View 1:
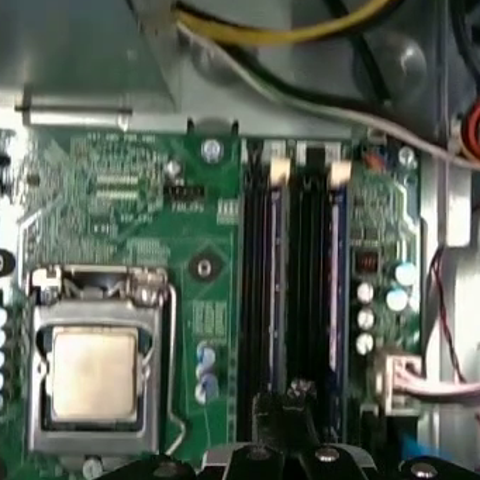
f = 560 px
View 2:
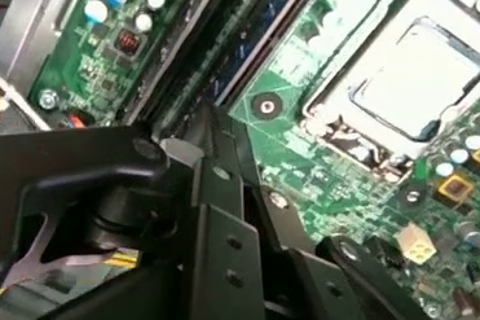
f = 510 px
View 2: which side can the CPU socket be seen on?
Right.
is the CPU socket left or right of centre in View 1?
Left.
